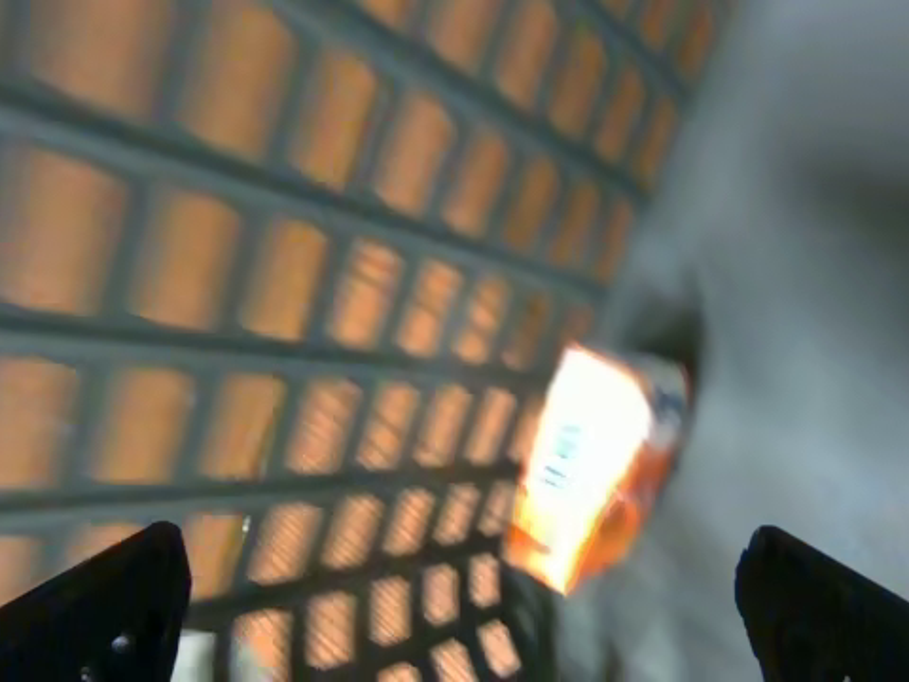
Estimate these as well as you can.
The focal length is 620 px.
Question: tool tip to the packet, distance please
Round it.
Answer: about 4 in

